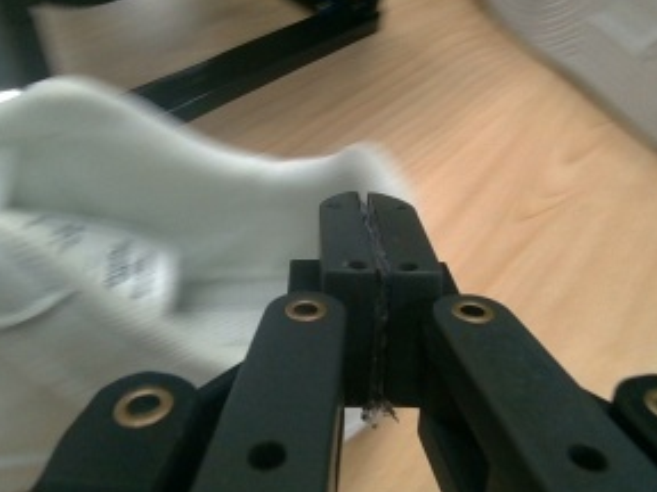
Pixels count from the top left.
please estimate depth for the spot at (528, 158)
Use millimetres. Answer in JSON.
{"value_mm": 314}
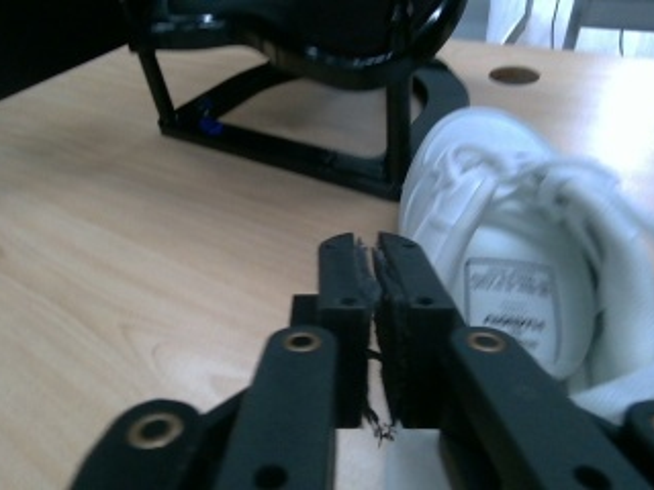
please estimate depth for the spot at (215, 217)
Use millimetres. Answer in JSON.
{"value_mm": 330}
